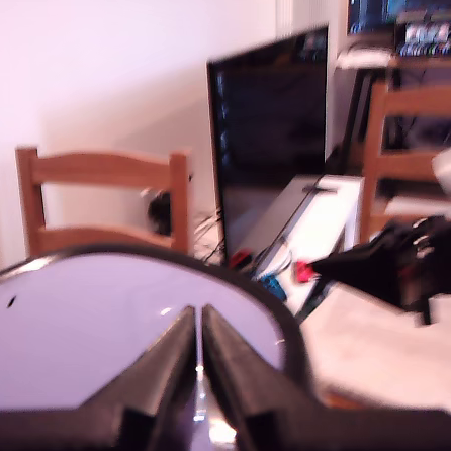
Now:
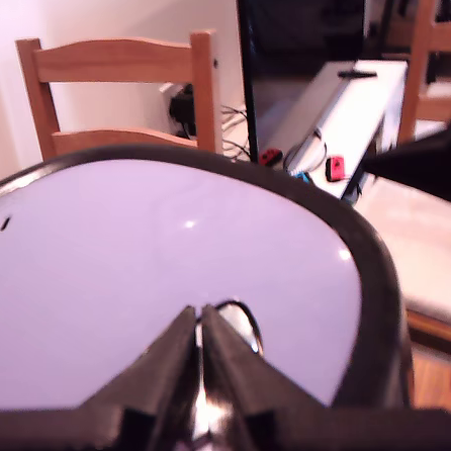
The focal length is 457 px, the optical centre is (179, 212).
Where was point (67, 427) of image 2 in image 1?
on the gripper
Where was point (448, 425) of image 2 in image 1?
on the gripper
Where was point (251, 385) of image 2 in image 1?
on the gripper
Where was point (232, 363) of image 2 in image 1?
on the gripper
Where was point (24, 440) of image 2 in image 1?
on the gripper
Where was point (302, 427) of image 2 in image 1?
on the gripper
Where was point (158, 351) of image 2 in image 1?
on the gripper
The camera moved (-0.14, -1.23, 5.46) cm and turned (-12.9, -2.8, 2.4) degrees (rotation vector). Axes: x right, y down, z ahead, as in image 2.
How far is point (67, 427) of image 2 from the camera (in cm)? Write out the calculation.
Same point in image 1: it moves with the camera, so can't triangulate
Estimated depth ≈ 5.6 cm
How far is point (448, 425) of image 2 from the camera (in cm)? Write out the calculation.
Same point in image 1: it moves with the camera, so can't triangulate
Estimated depth ≈ 5.3 cm
